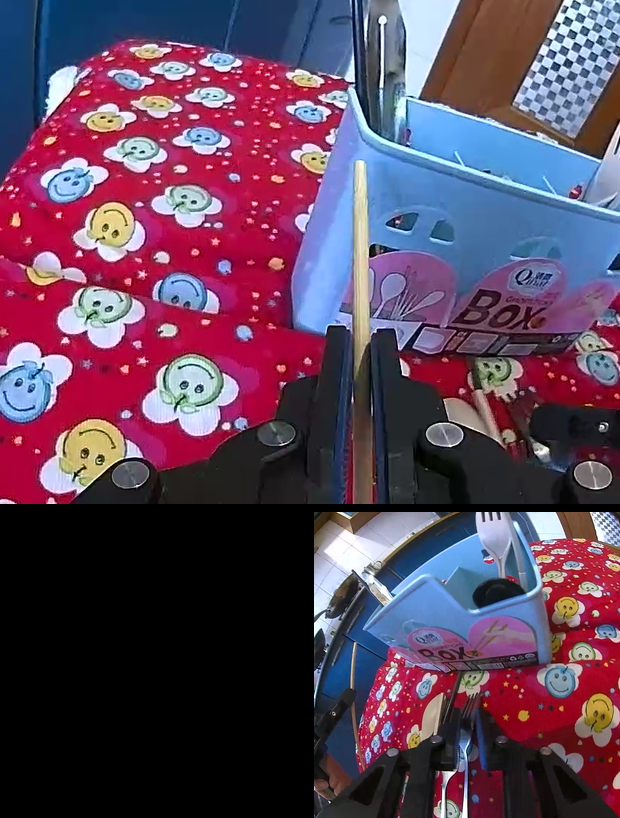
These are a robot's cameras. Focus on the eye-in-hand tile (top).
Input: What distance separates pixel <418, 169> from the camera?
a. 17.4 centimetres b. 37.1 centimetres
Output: a
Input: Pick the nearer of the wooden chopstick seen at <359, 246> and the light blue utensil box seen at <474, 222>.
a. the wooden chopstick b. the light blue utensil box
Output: a
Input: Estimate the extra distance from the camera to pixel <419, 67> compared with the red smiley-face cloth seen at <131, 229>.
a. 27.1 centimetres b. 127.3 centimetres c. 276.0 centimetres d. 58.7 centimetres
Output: b
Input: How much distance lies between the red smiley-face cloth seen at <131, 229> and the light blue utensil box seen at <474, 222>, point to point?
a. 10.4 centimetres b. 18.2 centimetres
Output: b
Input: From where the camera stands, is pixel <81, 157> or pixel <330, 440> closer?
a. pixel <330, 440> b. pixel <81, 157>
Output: a
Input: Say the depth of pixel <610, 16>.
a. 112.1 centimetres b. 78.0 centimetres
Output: a
